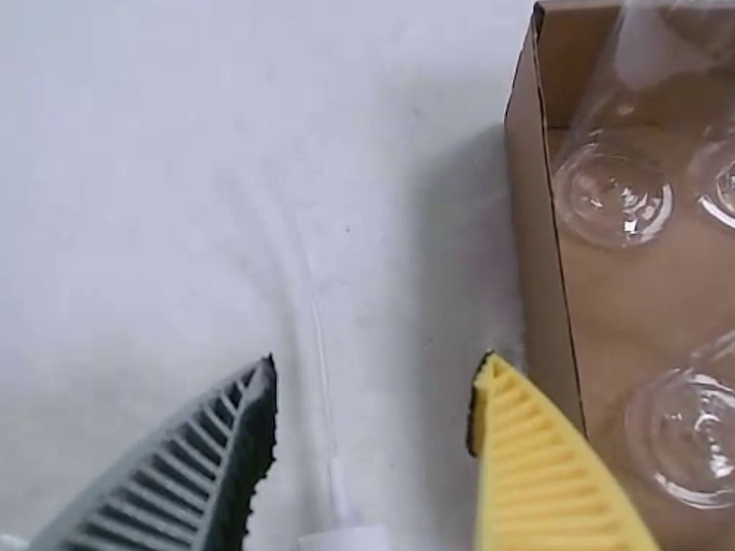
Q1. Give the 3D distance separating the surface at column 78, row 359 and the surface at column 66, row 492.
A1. 4 cm

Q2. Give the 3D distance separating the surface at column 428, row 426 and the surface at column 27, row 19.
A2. 24 cm

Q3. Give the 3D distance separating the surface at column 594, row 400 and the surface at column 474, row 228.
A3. 7 cm

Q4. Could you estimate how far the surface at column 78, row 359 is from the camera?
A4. 20 cm

